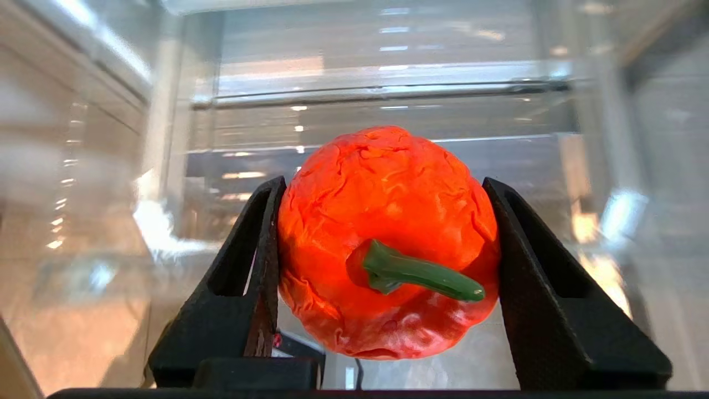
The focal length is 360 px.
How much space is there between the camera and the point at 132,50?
1.238ft

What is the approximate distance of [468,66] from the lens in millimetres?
422

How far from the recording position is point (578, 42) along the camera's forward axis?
0.389 metres

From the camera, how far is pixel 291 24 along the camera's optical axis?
0.415 meters

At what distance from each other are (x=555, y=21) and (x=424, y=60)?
0.496 ft

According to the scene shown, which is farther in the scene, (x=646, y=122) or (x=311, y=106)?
(x=311, y=106)

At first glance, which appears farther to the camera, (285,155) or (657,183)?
(285,155)

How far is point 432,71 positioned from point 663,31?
8.23 inches

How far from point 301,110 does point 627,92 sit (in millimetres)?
352

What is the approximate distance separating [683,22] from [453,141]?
222 mm

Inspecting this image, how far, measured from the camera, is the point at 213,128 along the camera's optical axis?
0.468 meters

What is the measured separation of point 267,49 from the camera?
0.420 m

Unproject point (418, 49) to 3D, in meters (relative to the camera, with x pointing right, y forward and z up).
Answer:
(0.073, 0.420, 0.177)

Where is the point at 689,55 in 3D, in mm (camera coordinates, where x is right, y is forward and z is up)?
(257, 278, 113)

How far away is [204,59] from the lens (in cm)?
41.9

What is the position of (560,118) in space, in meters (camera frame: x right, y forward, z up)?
(0.251, 0.440, 0.102)

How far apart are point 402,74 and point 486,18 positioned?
0.368 ft

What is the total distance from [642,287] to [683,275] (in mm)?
52

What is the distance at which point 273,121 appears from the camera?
46.5 cm

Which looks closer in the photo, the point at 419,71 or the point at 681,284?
the point at 681,284

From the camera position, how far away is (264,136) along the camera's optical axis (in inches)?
18.17
